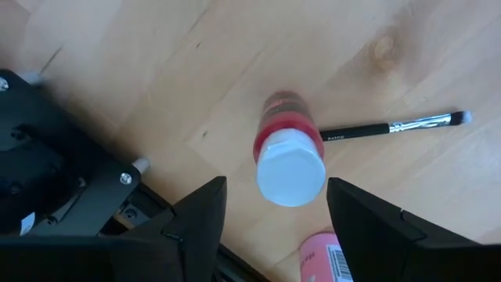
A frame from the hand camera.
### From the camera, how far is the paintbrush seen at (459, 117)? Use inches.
6.8

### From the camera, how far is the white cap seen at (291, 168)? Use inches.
3.8

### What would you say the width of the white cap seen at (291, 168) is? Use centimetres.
2.6

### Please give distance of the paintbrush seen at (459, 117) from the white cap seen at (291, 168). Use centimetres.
15.1

